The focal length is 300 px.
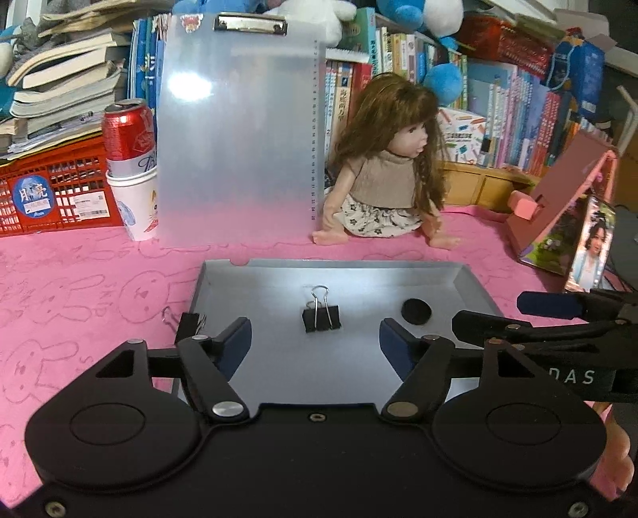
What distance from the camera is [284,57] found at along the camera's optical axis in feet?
1.113

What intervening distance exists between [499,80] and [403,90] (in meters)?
0.305

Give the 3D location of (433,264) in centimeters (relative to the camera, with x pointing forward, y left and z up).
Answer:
(33.0, -13.5, -1.6)

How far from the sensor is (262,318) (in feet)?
0.888

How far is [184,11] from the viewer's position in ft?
0.921

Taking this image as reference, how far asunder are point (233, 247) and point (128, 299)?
0.147 m

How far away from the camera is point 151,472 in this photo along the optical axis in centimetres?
3.6

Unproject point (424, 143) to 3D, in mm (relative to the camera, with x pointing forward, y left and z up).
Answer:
(353, -139, 139)

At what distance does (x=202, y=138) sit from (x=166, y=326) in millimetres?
228

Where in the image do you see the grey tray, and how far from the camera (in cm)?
(470, 285), 31.4 cm

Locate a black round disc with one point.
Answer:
(415, 310)

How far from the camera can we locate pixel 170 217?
1.114 ft

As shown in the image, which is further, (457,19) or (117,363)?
(457,19)

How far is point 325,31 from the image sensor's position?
0.344 m

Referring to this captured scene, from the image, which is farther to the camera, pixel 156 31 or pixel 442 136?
pixel 442 136

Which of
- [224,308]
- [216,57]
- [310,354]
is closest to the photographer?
[310,354]

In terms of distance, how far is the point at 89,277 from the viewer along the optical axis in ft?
0.931

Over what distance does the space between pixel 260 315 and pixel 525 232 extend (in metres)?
0.426

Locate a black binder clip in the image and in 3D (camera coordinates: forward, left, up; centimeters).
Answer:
[320,317], at (27.0, -0.3, -6.1)

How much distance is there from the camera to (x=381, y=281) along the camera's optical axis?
321mm
